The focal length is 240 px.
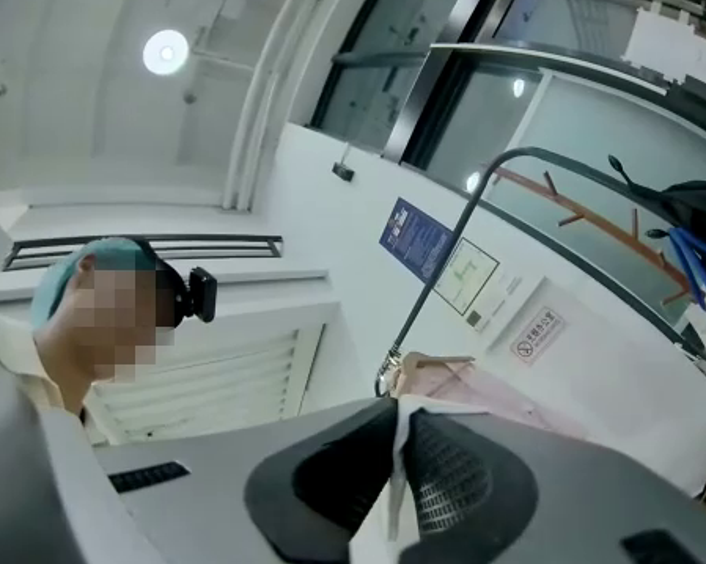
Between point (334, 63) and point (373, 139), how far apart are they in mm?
1498

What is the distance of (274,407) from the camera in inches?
109.89

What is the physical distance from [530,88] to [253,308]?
2.142m

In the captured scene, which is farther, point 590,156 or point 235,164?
point 235,164

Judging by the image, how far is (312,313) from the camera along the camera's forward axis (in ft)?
5.741

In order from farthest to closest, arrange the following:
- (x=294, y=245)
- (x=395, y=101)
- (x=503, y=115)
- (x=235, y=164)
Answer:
(x=235, y=164)
(x=294, y=245)
(x=395, y=101)
(x=503, y=115)

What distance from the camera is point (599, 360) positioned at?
0.545 m

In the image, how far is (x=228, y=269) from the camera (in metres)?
1.556

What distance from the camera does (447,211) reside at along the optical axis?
1.013 meters

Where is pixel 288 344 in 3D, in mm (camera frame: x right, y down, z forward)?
(-623, 595, 2254)

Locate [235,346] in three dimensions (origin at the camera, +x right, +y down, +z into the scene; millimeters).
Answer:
(-990, 527, 1912)

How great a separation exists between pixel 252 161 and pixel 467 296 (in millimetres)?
3146

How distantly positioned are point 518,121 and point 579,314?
3.730 ft

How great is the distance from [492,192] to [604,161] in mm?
615

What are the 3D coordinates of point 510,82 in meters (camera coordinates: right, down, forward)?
(0.900, -1.245, 0.990)

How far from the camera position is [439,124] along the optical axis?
4.644 ft

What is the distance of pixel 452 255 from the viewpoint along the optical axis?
39.65 inches

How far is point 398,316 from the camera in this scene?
4.325 ft

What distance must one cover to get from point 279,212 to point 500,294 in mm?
2582

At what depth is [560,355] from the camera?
26.34 inches

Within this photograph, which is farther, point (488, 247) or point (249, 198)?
point (249, 198)

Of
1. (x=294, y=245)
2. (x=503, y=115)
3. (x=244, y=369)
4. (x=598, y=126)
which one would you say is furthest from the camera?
(x=294, y=245)

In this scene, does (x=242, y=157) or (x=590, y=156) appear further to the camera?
(x=242, y=157)
